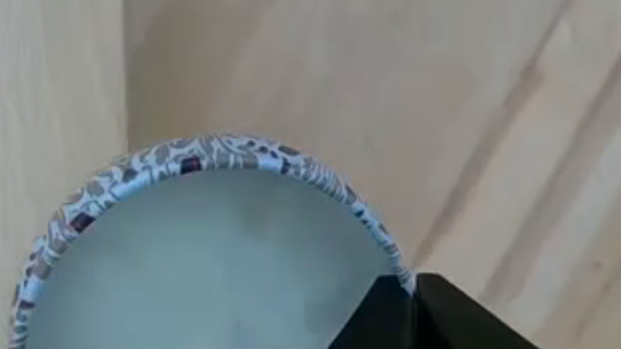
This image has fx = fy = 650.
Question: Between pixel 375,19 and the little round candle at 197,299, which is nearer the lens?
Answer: The little round candle at 197,299 is nearer the lens.

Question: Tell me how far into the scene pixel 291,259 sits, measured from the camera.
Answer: It's roughly 10.7 cm from the lens.

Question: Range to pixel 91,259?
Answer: 10.1 cm, roughly.

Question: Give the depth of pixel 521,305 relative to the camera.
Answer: 38.1 cm, roughly.

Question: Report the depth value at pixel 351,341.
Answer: That's 7.9 cm.

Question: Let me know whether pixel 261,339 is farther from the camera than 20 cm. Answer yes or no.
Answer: no

